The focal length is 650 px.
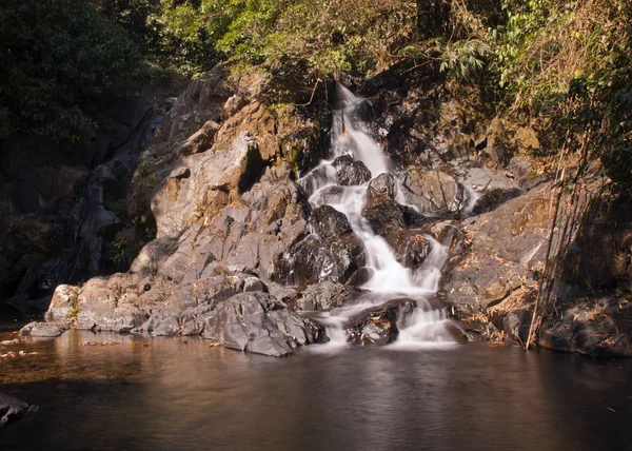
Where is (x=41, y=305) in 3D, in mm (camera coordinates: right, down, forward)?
(-7884, 2285, 18703)

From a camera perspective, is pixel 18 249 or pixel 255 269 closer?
pixel 255 269

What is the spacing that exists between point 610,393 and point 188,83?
24317 mm

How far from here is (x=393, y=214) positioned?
17.6 meters

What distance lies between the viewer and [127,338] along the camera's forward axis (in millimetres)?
13727

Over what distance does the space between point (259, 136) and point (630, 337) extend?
12.6 m

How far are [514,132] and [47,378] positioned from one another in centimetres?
1598

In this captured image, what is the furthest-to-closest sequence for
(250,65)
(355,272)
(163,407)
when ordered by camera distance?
(250,65) > (355,272) > (163,407)

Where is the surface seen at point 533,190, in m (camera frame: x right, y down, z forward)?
(5.37, -0.87, 16.08)

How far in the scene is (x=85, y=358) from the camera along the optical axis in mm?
11891

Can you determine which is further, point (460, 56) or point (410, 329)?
point (460, 56)

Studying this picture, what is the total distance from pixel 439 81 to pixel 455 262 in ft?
32.9

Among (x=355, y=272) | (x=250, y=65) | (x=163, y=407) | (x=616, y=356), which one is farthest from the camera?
(x=250, y=65)

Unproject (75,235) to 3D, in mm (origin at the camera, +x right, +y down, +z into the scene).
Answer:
(-7672, 319, 20750)

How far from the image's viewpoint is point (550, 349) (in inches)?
479

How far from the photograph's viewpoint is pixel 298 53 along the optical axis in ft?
66.2

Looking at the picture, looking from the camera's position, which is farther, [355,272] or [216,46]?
[216,46]

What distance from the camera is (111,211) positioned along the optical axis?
21453 millimetres

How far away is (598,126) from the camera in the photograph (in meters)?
10.9

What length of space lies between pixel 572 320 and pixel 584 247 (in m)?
1.85

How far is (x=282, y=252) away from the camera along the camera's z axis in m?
16.5

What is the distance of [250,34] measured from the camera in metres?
22.7

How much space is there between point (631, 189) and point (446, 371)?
506cm
